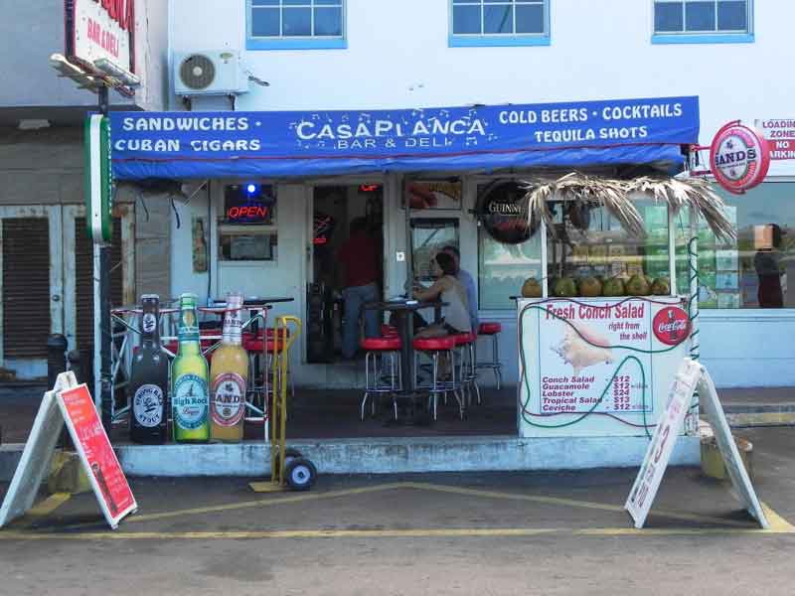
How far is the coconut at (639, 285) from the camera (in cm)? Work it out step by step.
Edge pixels: (625, 285), (650, 285)
Real span: about 21.1 cm
Span in the image = 650 - 625 = 25 px
Focal length: about 1010 px
Distance from the camera = focal length * real span / span in the image = 1010 * 21.1 / 25 = 852.4 cm
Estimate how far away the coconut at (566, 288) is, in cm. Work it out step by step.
Edge pixels: (552, 287), (577, 287)
Real span: about 21.0 cm
Span in the image = 577 - 552 = 25 px
Distance from the camera = focal length * real span / span in the image = 1010 * 21.0 / 25 = 848.4 cm
